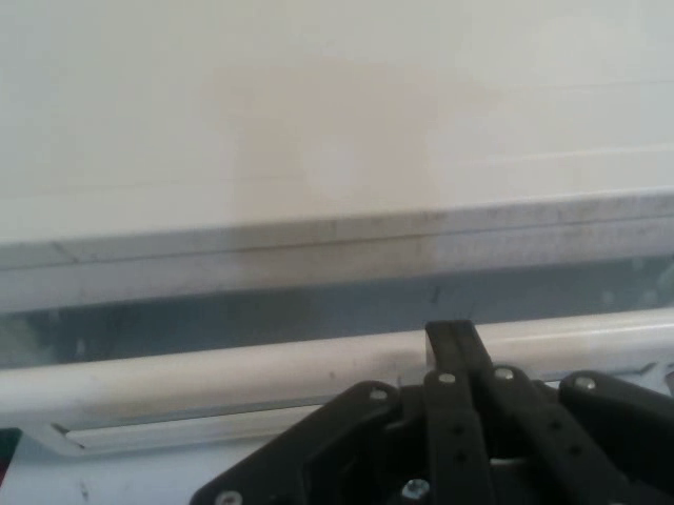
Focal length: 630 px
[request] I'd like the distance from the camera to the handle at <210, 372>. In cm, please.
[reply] 21
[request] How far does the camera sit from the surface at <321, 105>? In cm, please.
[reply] 25
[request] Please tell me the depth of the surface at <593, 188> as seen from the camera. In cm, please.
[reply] 24
